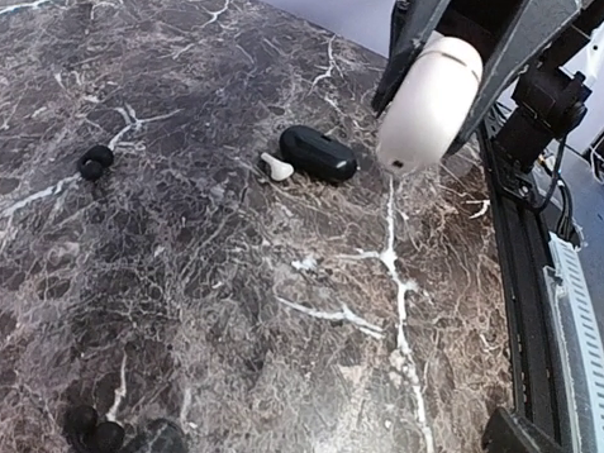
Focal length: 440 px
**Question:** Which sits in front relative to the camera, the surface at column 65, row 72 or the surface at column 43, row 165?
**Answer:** surface at column 43, row 165

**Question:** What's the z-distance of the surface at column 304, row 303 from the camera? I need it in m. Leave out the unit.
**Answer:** 0.263

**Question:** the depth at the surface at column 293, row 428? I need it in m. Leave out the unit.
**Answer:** 0.205

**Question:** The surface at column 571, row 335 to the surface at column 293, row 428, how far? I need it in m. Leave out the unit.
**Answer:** 0.273

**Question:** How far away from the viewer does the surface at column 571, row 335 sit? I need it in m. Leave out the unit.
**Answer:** 0.328

